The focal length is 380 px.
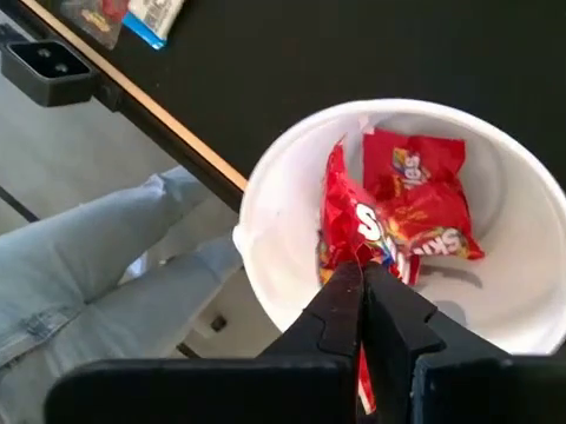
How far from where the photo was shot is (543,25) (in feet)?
0.642

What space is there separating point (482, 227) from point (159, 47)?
0.268 metres

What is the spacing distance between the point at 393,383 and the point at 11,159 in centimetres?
217.5

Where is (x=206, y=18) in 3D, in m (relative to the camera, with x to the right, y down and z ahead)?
(-0.054, -0.140, 0.284)

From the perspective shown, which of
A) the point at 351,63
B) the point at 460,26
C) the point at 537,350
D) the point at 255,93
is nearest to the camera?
the point at 537,350

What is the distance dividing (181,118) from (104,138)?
136.7 cm

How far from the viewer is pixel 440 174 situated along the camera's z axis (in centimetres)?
23.0

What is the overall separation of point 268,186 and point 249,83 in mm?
132

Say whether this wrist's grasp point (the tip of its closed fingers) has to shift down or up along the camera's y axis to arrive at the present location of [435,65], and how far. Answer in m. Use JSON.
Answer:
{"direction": "up", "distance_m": 0.110}

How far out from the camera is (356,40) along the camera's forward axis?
0.244m

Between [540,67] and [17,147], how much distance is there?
2.061 metres

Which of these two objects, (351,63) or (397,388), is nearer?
(397,388)

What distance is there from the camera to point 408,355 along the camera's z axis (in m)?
0.060

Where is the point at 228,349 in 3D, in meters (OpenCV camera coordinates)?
(-0.246, 0.630, 1.790)

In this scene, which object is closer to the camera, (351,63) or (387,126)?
(387,126)

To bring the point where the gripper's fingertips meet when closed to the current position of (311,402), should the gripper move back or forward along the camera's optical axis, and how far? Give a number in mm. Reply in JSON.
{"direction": "back", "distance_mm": 72}

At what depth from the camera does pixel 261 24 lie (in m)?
0.268

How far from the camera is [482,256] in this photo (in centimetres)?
23.3

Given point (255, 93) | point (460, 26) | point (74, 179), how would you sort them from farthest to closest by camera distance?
point (74, 179) > point (255, 93) > point (460, 26)

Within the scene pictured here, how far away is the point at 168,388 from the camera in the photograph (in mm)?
36

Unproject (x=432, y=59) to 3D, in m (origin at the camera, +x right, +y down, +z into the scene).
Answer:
(0.093, -0.095, 0.228)

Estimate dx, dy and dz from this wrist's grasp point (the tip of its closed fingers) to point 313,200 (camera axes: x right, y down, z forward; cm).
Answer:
(-0.4, -2.5, 12.6)

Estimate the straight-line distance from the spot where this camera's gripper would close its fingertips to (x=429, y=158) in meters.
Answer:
0.146

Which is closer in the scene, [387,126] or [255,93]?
[387,126]

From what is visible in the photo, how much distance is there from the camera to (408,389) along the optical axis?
6.0cm

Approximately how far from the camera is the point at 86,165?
165.0 cm
